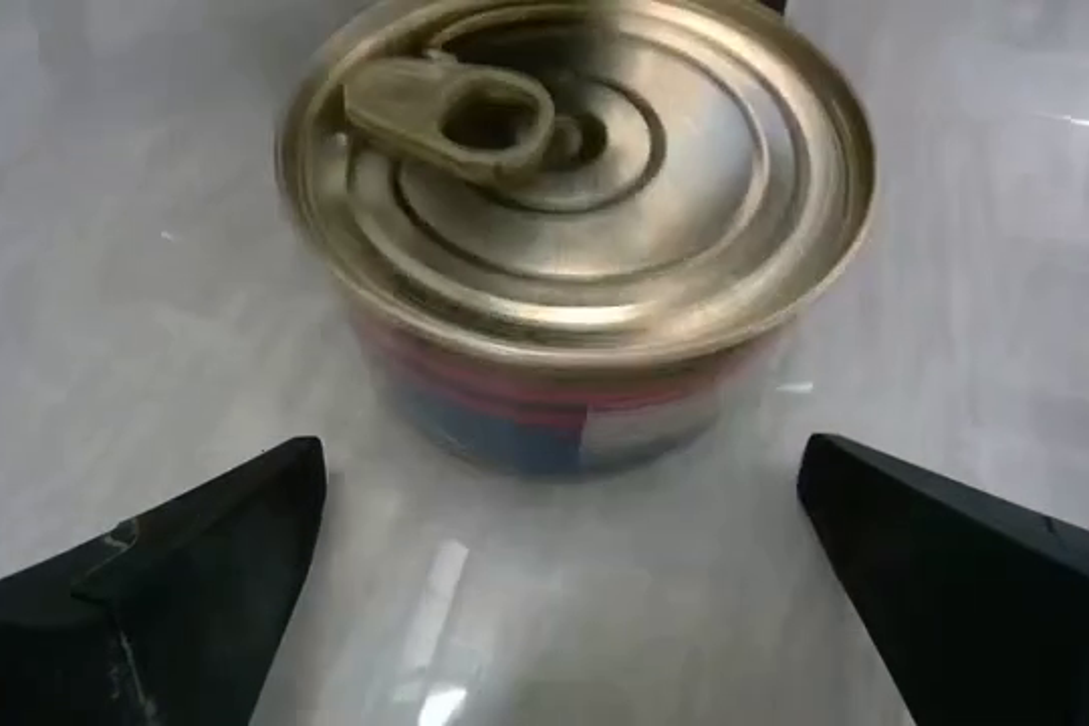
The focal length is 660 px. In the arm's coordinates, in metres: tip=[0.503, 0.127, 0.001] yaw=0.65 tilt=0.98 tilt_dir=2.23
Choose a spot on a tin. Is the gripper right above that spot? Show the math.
Tin: pixel (571, 222)
Spot straight below the gripper: (586, 475)
Error right in the image ≈ -0.004 m
Error up in the image ≈ 0.018 m
Image right, in the arm's axes = (cos(yaw), sin(yaw)) = (cos(0.65), sin(0.65)) = (0.796, 0.605)
Image up, in the arm's axes = (-sin(yaw), cos(yaw)) = (-0.605, 0.796)
Move = error right * image right + error up * image up = -0.004 * (0.796, 0.605) + 0.018 * (-0.605, 0.796) = (-0.014, 0.012) m
Goal = tip + move = (0.503, 0.127) + (-0.014, 0.012) = (0.489, 0.139) m
Distance to move = sqrt((-0.014)^2 + 0.012^2) = 0.018 m
Lined up (within 0.02 m)? 0.018 < 0.02, so yes
